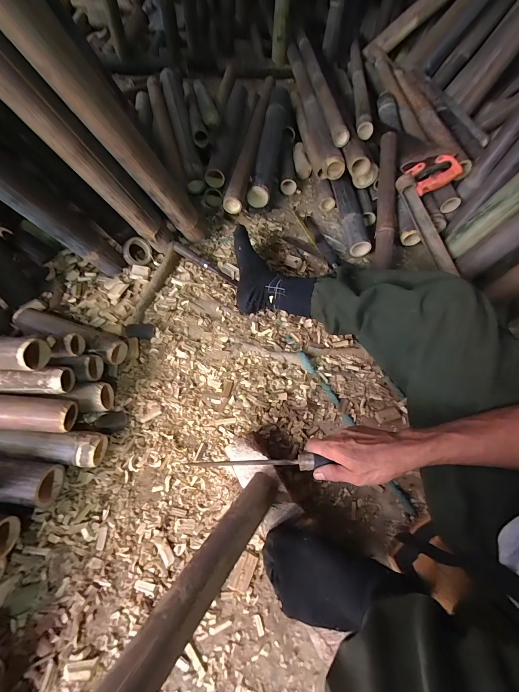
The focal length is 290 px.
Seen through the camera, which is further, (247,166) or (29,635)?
(247,166)

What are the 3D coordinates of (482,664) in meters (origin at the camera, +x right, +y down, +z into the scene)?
(0.114, 0.162, 0.147)

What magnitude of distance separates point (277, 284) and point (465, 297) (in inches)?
14.30

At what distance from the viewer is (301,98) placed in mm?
1185

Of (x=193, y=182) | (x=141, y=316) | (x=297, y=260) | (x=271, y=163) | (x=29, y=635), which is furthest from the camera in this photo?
(x=271, y=163)

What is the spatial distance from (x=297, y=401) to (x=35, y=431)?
490 millimetres

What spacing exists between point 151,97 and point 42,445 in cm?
124.3

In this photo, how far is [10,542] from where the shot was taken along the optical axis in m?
0.447

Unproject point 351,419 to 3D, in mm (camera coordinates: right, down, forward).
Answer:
(198, 158, 623)

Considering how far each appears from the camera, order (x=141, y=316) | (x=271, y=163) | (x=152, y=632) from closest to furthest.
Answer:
(x=152, y=632) < (x=141, y=316) < (x=271, y=163)

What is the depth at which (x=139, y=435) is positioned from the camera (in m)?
0.578

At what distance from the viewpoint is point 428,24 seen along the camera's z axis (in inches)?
49.23

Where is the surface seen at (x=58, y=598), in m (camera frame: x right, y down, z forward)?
(-0.315, 0.394, 0.452)

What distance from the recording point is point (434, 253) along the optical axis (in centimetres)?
77.2

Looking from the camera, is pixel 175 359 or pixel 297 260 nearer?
pixel 175 359

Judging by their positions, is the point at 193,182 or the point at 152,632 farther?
the point at 193,182

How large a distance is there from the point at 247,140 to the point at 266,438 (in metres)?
0.925

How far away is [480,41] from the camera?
1.147m

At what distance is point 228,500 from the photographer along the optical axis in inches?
21.00

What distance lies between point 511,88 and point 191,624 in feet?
5.677

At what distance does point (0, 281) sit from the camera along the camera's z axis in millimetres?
651

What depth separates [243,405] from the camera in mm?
618

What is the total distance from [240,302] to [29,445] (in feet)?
1.650
